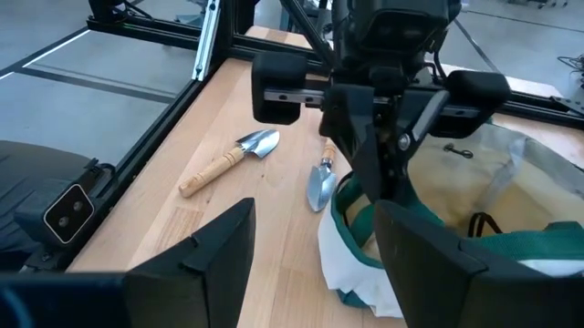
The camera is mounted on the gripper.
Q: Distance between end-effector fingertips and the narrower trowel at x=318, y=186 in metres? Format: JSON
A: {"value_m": 0.259}
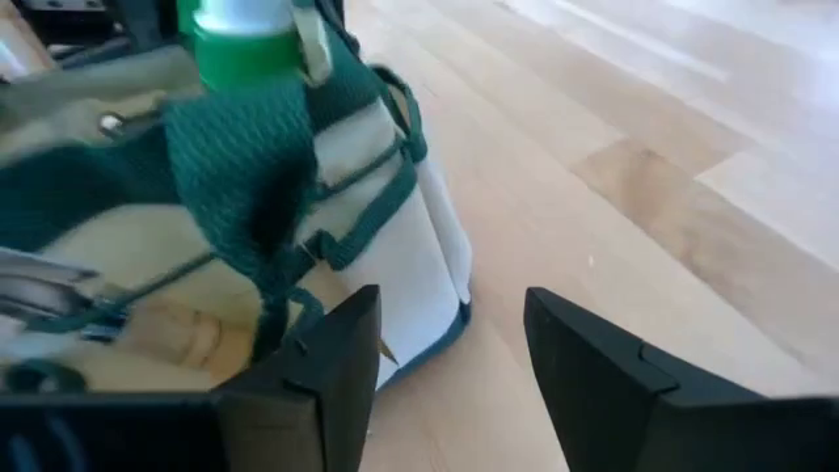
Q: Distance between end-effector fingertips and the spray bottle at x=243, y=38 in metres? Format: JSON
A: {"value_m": 0.094}
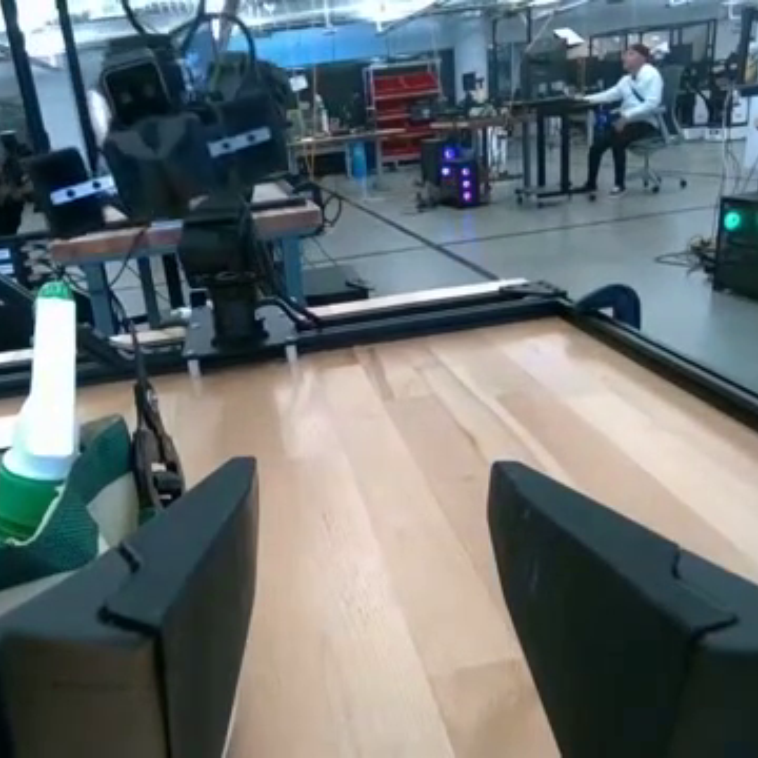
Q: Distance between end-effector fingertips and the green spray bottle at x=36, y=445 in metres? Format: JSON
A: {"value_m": 0.154}
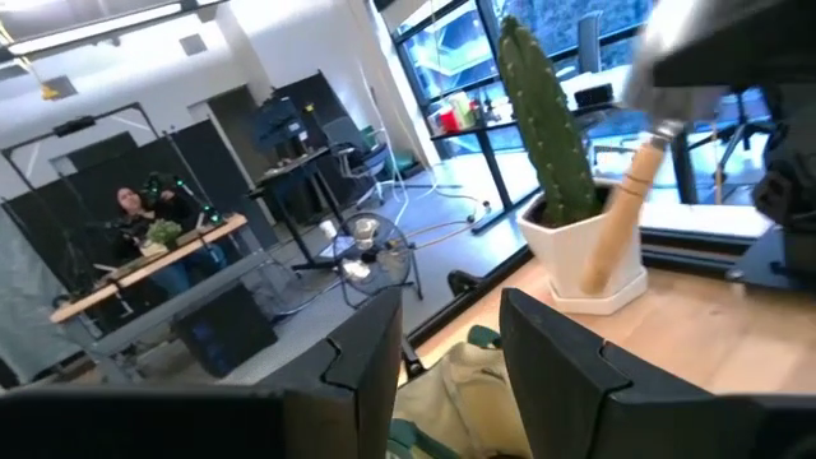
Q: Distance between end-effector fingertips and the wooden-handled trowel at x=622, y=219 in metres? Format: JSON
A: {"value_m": 0.160}
